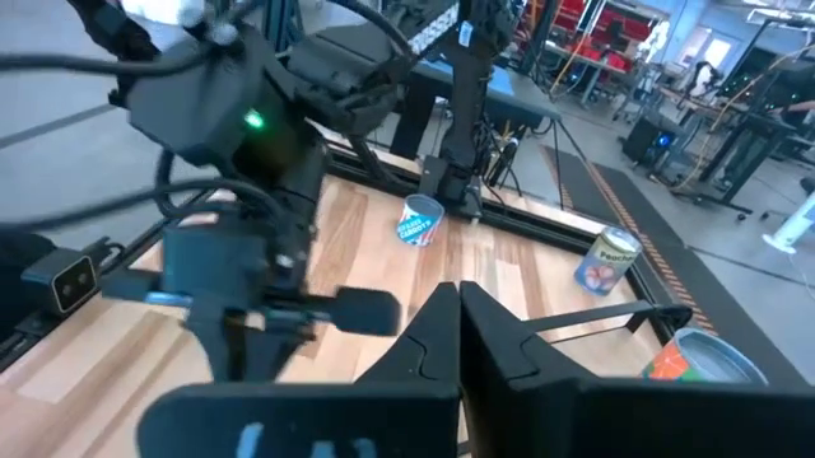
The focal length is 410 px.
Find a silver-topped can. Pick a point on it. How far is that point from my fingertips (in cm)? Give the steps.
Where the fingertips would meet: at (451, 303), depth ≈ 10.9 cm
Silver-topped can: at (609, 258), depth ≈ 68.3 cm
Forward = object depth − fingertip depth = 68.3 − 10.9 = 57.4 cm
Right of the fingertips ≈ 31.8 cm
Down from the fingertips ≈ 2.5 cm
Distance = √(forward² + right² + down²) = √(57.4² + 31.8² + 2.5²) = 65.7 cm
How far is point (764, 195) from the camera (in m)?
4.955
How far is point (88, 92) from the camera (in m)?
2.619
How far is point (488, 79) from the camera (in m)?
0.545
